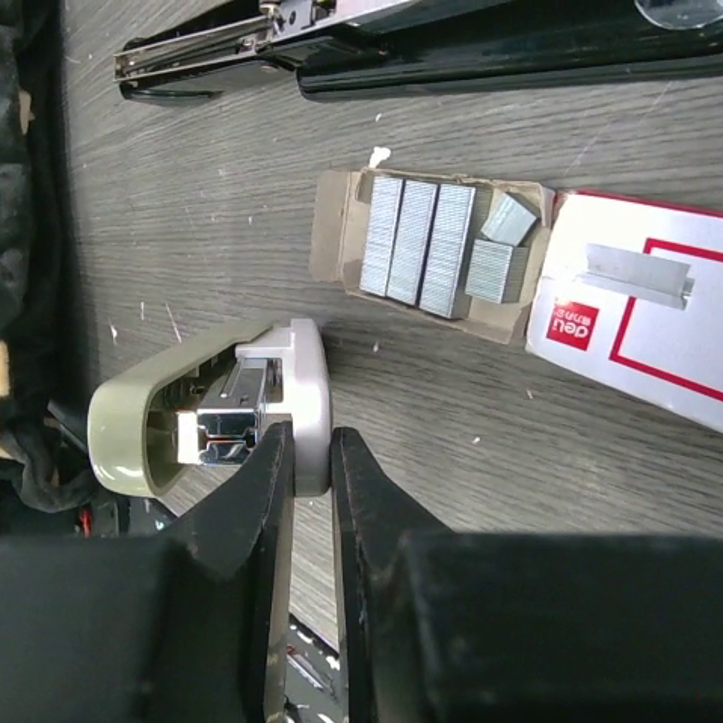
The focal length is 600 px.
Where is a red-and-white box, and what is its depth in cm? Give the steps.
Pixel: (673, 305)
Opposite edges: (669, 407), (700, 210)
Apparent size = √((700 − 669)² + (407 − 210)²) = 199 px
True size ≈ 3.9 cm
Depth = focal length × true size ÷ apparent size = 600 × 3.9 ÷ 199 = 11.8 cm
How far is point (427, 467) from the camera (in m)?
0.19
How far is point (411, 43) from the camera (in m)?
0.17
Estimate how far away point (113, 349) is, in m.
0.42
